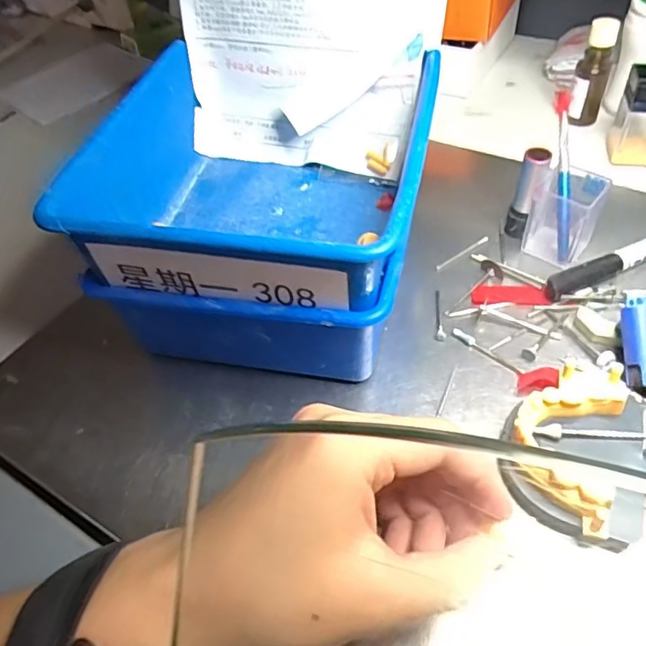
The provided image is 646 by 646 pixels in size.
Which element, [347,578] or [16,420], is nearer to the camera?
[347,578]

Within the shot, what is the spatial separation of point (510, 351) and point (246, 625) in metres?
0.20

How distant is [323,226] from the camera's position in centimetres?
31.6

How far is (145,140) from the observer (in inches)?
12.31

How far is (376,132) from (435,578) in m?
0.25

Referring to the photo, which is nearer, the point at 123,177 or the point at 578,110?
the point at 123,177

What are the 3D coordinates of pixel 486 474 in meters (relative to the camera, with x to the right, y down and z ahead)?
(0.061, 0.057, 0.208)

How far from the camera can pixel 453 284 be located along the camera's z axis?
34.5 cm

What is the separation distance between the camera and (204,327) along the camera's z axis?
28.0 centimetres

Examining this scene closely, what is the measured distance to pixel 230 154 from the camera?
1.218 ft

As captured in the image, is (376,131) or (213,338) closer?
(213,338)

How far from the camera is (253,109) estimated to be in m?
0.36

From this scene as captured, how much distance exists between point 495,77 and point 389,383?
1.192 feet

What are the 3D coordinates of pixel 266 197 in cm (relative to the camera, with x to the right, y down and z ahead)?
(-3.4, -7.6, 33.5)

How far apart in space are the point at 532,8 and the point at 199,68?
380 millimetres

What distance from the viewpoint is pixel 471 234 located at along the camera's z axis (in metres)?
0.38

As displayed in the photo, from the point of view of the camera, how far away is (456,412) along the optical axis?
0.930 feet

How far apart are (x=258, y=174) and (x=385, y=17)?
0.12 meters

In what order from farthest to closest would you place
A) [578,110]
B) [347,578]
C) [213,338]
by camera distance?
1. [578,110]
2. [213,338]
3. [347,578]

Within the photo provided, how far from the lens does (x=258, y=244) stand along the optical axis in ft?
0.70

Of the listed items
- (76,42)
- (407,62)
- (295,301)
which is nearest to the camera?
(295,301)

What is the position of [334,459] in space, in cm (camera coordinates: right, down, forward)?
(0.4, 4.6, 18.5)

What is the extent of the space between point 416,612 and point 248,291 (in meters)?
0.14
